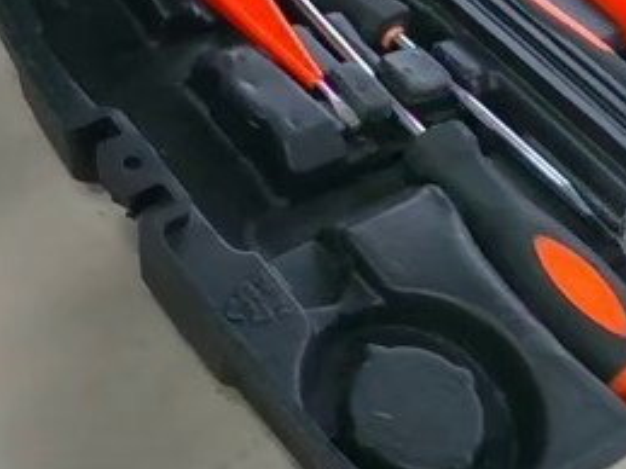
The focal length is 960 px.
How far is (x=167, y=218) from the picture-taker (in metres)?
0.24

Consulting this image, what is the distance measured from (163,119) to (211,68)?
21 mm

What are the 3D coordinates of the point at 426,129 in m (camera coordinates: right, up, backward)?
(0.033, 0.032, -0.294)

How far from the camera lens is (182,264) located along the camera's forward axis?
0.24 m

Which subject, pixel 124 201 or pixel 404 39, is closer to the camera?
pixel 124 201

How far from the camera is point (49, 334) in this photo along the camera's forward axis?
240 millimetres

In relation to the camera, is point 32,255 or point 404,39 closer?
point 32,255

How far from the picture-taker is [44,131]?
0.894ft

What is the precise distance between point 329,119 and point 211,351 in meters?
0.08

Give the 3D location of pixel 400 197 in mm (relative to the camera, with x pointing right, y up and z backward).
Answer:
(23, 10, -265)

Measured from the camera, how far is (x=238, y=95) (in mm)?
271

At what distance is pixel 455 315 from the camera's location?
24.6 centimetres

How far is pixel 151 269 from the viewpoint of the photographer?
9.71 inches

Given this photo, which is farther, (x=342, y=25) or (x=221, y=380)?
(x=342, y=25)

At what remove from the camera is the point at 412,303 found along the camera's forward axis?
0.25 meters

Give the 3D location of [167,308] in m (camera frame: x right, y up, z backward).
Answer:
(-0.038, -0.019, -0.246)

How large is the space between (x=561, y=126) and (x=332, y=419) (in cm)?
11.8

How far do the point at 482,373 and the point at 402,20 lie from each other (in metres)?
0.12

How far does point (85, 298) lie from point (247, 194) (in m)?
0.05

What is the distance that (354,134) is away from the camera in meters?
0.28

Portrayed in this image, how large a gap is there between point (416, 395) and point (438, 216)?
50 millimetres
